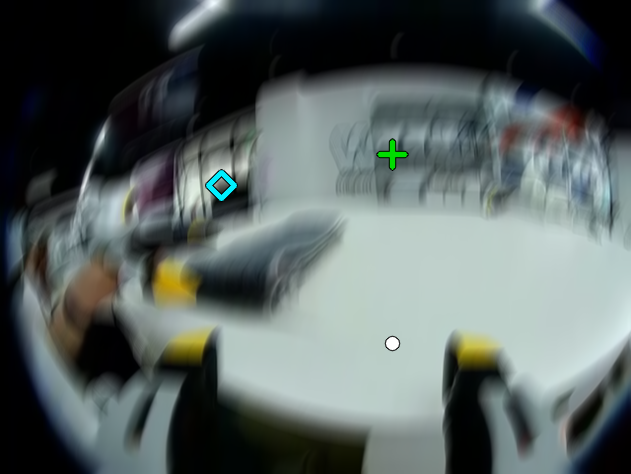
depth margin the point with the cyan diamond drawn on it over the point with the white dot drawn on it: 366 centimetres
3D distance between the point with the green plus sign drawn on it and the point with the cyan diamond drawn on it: 336 centimetres
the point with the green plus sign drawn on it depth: 252 centimetres
